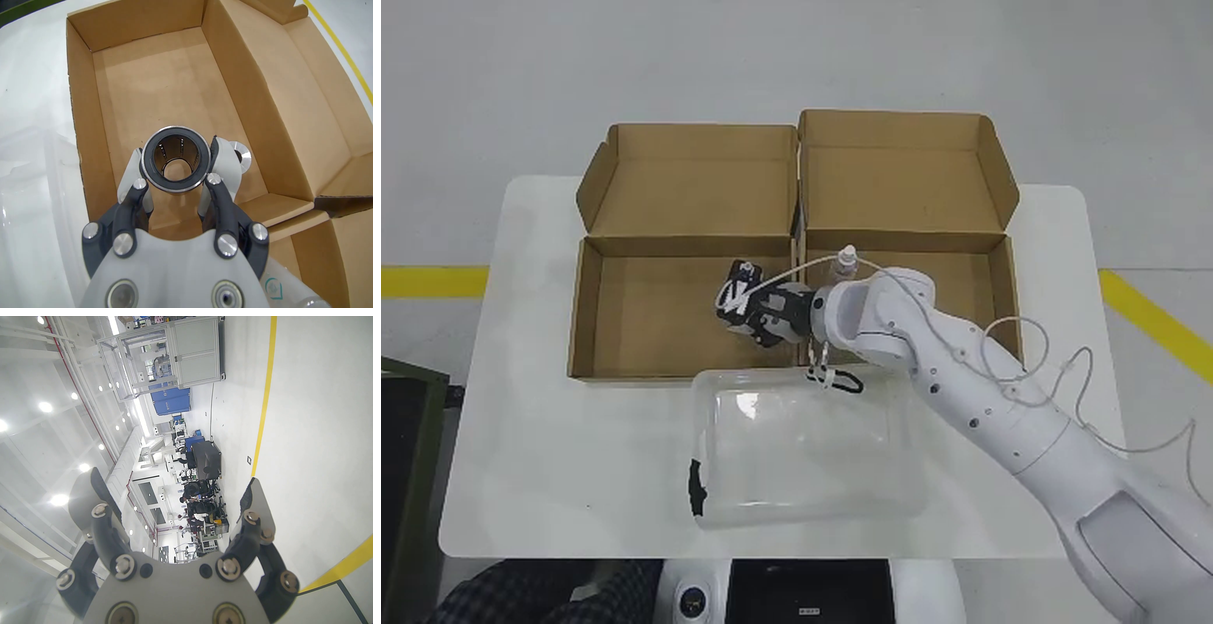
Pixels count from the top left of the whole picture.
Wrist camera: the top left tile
The width of the bearing at (149, 165) is 5 centimetres.
The bearing at (149, 165) and the small silvery disc at (243, 155) are 10 centimetres apart.
